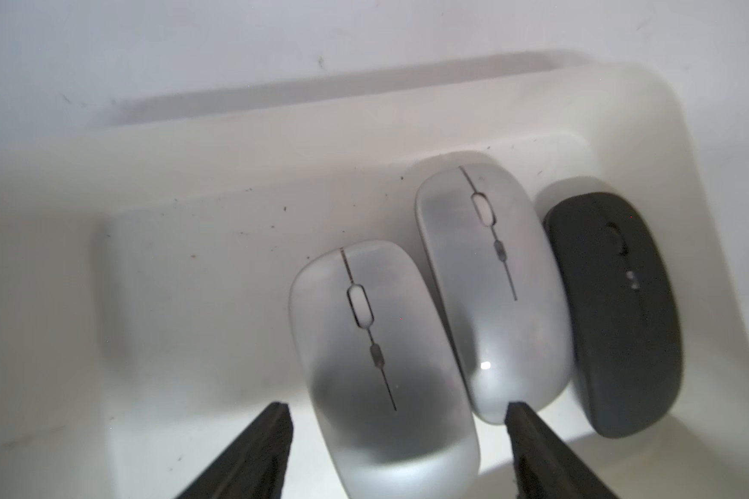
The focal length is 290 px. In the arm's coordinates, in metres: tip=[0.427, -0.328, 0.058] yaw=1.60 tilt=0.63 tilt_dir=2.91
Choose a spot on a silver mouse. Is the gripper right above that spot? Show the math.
Silver mouse: pixel (376, 357)
Spot straight below the gripper: (397, 404)
Gap right in the image ≈ -0.007 m
Gap up in the image ≈ 0.015 m
Image right, in the arm's axes = (cos(yaw), sin(yaw)) = (cos(1.60), sin(1.60)) = (-0.029, 1.000)
Image up, in the arm's axes = (-sin(yaw), cos(yaw)) = (-1.000, -0.029)
Move = gap right × image right + gap up × image up = -0.007 × (-0.029, 1.000) + 0.015 × (-1.000, -0.029) = (-0.015, -0.007) m
Target = tip + move = (0.427, -0.328) + (-0.015, -0.007) = (0.412, -0.335) m
Distance to move = √((-0.015)² + (-0.007)²) = 0.017 m
Lined up (within 0.02 m)? 0.017 < 0.02, so yes
